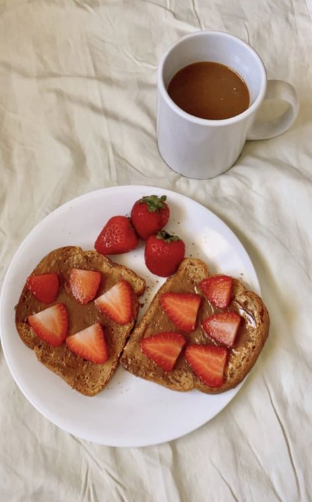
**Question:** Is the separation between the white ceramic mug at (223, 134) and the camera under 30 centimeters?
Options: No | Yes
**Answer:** No

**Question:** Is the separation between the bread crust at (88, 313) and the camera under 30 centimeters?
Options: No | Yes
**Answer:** No

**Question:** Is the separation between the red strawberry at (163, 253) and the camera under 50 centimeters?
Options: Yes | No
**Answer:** No

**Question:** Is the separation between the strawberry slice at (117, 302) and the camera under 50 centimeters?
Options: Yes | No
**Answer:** No

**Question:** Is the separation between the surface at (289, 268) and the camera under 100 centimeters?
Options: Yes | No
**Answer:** Yes

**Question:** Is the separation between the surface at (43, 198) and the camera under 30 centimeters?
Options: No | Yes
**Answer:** No

